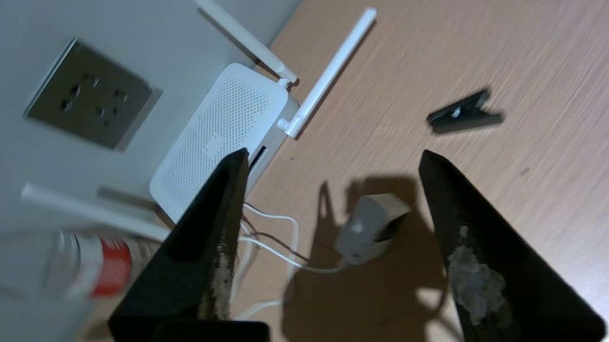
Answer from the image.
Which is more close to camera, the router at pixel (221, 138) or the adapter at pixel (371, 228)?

the adapter

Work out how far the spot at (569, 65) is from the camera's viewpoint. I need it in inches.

12 in

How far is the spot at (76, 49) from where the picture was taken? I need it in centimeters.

33 cm

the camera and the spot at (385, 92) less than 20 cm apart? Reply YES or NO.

NO

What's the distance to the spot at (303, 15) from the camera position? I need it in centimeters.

49 cm

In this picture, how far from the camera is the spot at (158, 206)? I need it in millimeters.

489 mm

